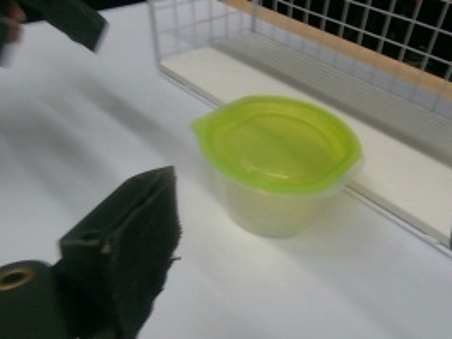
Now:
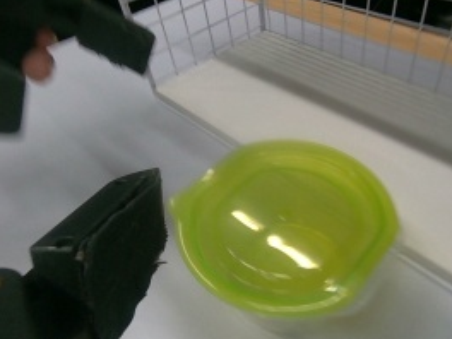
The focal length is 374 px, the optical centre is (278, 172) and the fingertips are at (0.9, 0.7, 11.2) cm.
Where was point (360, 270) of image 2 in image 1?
[330, 174]
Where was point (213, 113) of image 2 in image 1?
[210, 85]
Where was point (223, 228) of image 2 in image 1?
[232, 144]
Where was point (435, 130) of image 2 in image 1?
[388, 117]
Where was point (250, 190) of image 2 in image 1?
[252, 125]
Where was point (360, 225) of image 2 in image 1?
[332, 153]
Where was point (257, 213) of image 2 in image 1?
[257, 138]
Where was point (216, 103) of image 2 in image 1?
[213, 78]
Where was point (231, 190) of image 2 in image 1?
[238, 122]
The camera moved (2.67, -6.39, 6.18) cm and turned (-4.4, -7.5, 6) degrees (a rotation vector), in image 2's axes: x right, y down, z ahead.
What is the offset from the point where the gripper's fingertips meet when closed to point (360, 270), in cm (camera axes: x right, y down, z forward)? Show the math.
Same point in image 1: (330, 174)
Lens distortion: small
Corrected for the turn = (330, 174) rotated by (4.4, 7.5, -6) degrees = (380, 137)
Disparity in y = 137 - 270 = -133 px
Pixels from centre = 137 - 172 = -35 px
Depth = (focal length · move down - pixels from centre · move ahead) / disparity = (374 · (-6.39) - (-35) · 6.18) / (-133) = (-2389.86 - (-216.3)) / (-133) = -2173.56 / (-133) = 16.3 cm
Right of the camera = (x - centre x) · depth / focal length = (360 - 278) · 16.3 / 374 = 3.6 cm
Down from the camera = (y - centre y) · depth / focal length = (270 - 172) · 16.3 / 374 = 4.3 cm
From the fingertips = (right, down, depth) - fingertips = (3.6, 4.3, 16.3) - (0.9, 0.7, 11.2) = (2.7, 3.6, 5.1) cm
Would closing now pinch that exact spot? no
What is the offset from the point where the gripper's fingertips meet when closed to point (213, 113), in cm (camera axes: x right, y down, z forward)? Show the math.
Same point in image 1: (210, 85)
Lens distortion: small
Corrected for the turn = (210, 85) rotated by (4.4, 7.5, -6) degrees = (249, 61)
Disparity in y = 61 - 113 = -52 px
Pixels from centre = 61 - 172 = -111 px
Depth = (focal length · move down - pixels from centre · move ahead) / disparity = (374 · (-6.39) - (-111) · 6.18) / (-52) = (-2389.86 - (-685.98)) / (-52) = -1703.88 / (-52) = 32.8 cm
Right of the camera = (x - centre x) · depth / focal length = (213 - 278) · 32.8 / 374 = -5.7 cm
Down from the camera = (y - centre y) · depth / focal length = (113 - 172) · 32.8 / 374 = -5.2 cm
From the fingertips = (right, down, depth) - fingertips = (-5.7, -5.2, 32.8) - (0.9, 0.7, 11.2) = (-6.6, -5.9, 21.6) cm
Would closing now pinch that exact spot? no
